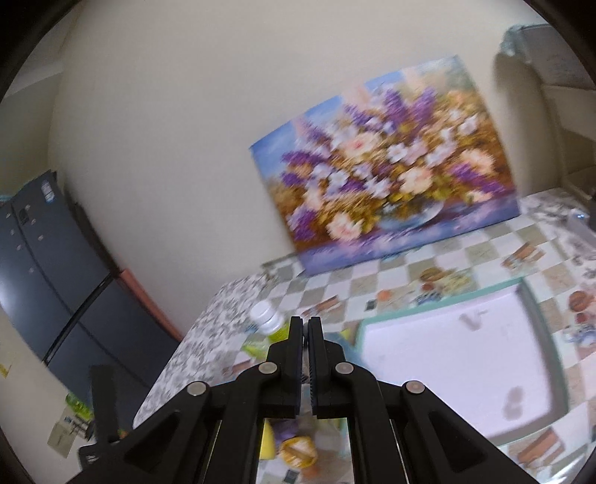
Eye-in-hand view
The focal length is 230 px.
Input: which is deeper point (459, 144) or point (273, 394)
Reply in plain English.
Output: Point (459, 144) is further.
Input: Can you tell how far point (343, 190) is from the camera? In mm, please. Reply in plain English.
Output: Approximately 498 millimeters.
Input: depth from camera for point (210, 276)
In mm, please. Reply in plain English.
Output: 967 millimeters or so.
Input: How far does point (313, 286) lie from the point of view of this shot? In mm, please. Reply in plain English.
Output: 582 millimeters.
Input: Tell me the distance from the viewpoint to point (223, 328). In mm, please. Reply in plain English.
Output: The depth is 647 millimeters.
Input: At what distance from the camera does point (182, 282) appear? In mm, please. Reply in plain English.
Output: 1094 millimeters.
